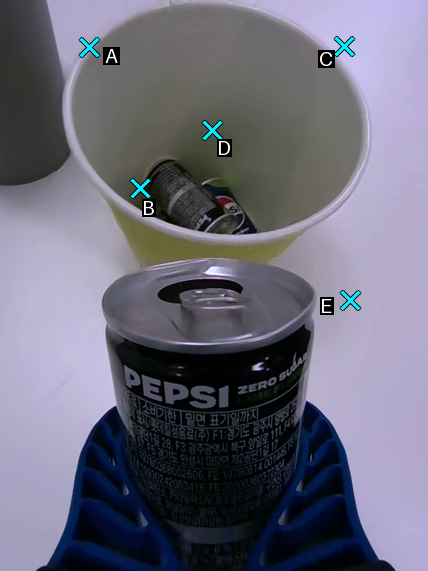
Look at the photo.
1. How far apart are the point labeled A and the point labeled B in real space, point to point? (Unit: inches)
about 7 inches
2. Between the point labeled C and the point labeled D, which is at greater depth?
the point labeled C
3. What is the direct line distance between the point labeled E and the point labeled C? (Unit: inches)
about 18 inches
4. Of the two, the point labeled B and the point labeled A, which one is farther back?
the point labeled B
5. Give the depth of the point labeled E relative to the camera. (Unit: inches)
about 17 inches
